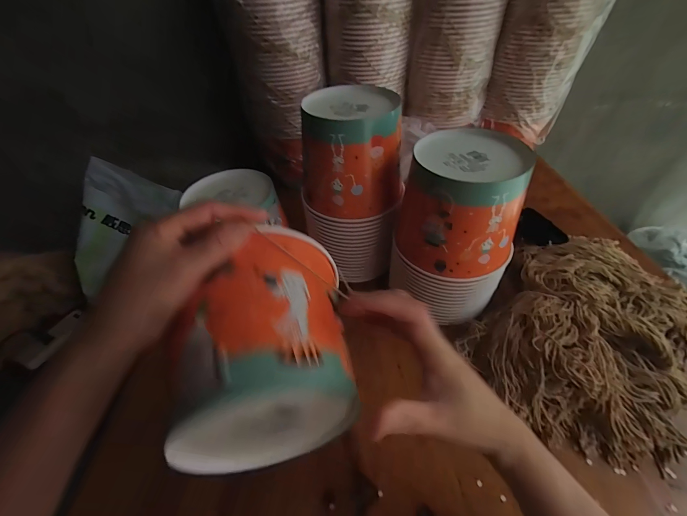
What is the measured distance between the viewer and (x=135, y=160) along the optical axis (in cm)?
77.0

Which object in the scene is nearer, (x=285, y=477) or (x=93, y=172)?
(x=285, y=477)

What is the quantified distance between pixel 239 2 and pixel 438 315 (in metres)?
0.56

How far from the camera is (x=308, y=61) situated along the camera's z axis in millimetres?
521

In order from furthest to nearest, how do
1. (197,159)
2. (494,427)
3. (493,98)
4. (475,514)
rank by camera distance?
1. (197,159)
2. (493,98)
3. (475,514)
4. (494,427)

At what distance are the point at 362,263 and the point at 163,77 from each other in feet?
2.26

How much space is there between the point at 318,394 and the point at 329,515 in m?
0.20

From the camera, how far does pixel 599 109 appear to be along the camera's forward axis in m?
0.75

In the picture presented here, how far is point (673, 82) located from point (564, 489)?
0.98m

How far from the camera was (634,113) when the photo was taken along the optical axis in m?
0.76

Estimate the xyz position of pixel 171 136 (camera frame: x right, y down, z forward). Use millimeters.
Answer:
(-458, -324, 794)

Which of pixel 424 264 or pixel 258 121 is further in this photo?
pixel 258 121

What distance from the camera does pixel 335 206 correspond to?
413 mm

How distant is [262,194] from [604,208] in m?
1.10

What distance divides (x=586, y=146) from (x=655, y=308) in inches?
23.92

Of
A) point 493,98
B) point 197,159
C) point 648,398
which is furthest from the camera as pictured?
point 197,159

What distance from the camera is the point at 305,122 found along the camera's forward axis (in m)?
0.38

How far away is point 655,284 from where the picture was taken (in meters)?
0.43

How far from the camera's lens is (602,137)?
80.7 cm

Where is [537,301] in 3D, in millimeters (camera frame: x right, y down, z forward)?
(259, 57, 397)

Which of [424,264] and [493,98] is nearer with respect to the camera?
[424,264]

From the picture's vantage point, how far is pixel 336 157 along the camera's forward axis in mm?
367

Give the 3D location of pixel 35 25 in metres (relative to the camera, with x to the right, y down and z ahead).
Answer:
(-0.671, -0.505, 0.649)
